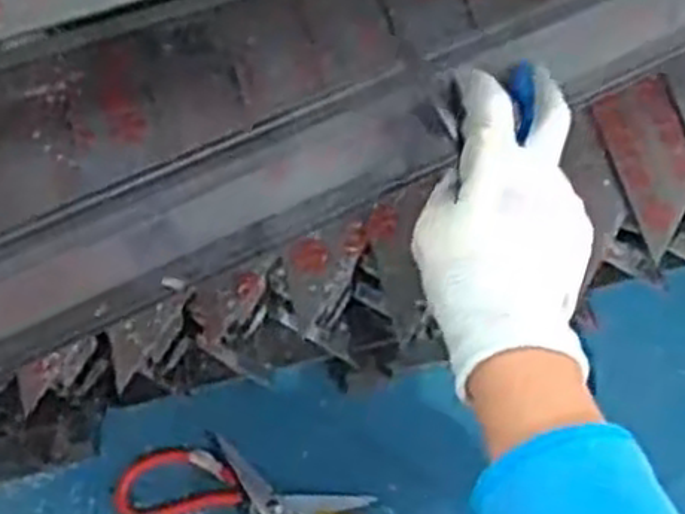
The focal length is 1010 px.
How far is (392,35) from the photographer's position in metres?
0.685

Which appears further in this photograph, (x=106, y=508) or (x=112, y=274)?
(x=106, y=508)

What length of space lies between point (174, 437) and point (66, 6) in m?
0.379

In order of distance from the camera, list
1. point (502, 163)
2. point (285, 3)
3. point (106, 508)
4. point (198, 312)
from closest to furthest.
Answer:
point (502, 163), point (198, 312), point (285, 3), point (106, 508)

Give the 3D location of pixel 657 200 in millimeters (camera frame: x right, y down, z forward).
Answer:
(201, -36, 640)

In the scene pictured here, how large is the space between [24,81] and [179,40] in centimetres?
10.6

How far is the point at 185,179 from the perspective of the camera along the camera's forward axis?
1.719ft

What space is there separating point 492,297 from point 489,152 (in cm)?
6.9

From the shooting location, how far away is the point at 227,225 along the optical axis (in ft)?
1.664

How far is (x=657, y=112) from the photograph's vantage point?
668 mm

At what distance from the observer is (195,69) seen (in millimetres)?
683

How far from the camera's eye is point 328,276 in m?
0.631

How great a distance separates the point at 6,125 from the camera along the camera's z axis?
673 mm

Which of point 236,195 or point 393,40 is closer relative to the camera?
point 236,195

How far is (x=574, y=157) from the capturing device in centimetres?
65.9

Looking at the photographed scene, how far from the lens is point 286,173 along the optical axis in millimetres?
522

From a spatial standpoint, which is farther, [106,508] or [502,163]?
[106,508]

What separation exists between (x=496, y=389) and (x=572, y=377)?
35 millimetres

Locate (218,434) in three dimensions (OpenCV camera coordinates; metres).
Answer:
(-0.105, 0.150, 0.852)

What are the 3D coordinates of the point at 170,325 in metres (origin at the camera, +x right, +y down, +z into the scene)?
(-0.109, 0.044, 0.644)

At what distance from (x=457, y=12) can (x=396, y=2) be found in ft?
0.140

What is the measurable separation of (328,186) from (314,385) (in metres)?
0.343

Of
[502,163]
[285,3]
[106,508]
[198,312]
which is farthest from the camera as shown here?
[106,508]
